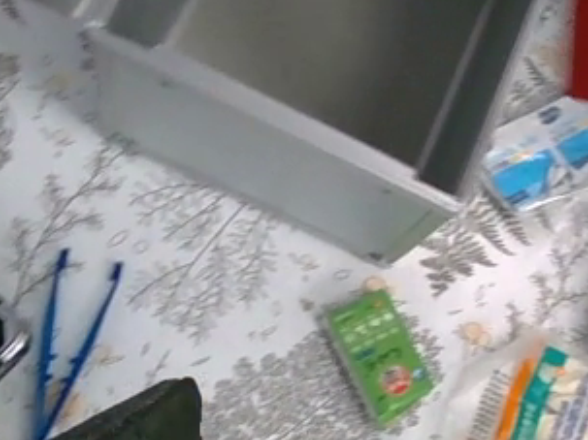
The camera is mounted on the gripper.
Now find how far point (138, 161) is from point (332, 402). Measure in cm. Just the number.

15.6

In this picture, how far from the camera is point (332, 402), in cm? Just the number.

42.6

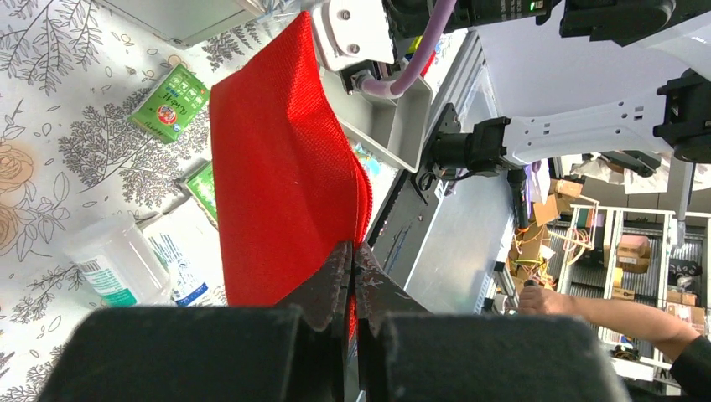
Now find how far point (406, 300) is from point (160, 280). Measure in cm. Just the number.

24.9

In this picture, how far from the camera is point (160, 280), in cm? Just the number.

27.3

